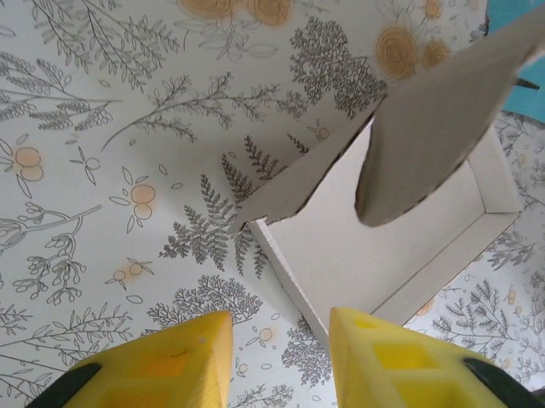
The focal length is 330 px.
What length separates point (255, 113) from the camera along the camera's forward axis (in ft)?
0.697

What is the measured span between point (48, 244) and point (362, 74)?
0.228m

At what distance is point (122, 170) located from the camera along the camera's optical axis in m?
0.185

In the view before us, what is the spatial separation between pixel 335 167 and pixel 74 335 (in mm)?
191

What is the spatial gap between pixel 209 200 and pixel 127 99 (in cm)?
7.3

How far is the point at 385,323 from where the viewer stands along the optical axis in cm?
8.1

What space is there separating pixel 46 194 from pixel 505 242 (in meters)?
0.371

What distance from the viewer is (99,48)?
0.177m

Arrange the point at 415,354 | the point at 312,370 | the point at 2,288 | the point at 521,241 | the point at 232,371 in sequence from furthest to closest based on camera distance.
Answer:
the point at 521,241
the point at 312,370
the point at 232,371
the point at 2,288
the point at 415,354

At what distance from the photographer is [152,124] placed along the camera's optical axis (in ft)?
0.622

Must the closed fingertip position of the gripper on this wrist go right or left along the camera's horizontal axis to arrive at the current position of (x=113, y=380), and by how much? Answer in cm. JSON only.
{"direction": "left", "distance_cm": 3.1}

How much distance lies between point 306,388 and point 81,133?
22.2cm

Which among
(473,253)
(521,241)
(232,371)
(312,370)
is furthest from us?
(521,241)

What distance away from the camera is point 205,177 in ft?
0.665

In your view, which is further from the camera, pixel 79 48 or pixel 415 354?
pixel 79 48

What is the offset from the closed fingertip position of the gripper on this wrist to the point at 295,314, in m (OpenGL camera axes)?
(0.013, -0.042, -0.138)

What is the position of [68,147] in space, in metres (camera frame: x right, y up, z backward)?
(-0.110, 0.030, -0.174)

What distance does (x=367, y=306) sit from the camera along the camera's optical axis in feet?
0.838

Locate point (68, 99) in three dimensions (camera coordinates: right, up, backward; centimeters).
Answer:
(-10.9, 5.5, -17.3)

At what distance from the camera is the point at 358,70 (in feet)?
0.789

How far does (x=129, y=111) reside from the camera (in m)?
0.184

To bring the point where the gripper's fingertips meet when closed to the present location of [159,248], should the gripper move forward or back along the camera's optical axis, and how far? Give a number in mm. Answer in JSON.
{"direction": "forward", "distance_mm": 101}

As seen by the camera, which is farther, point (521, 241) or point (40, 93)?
point (521, 241)

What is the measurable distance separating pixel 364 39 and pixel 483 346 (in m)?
0.296

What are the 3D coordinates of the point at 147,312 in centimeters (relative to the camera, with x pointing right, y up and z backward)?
(-7.5, -6.4, -19.4)

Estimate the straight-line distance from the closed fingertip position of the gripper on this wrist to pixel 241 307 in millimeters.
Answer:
129

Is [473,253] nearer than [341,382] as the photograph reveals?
No
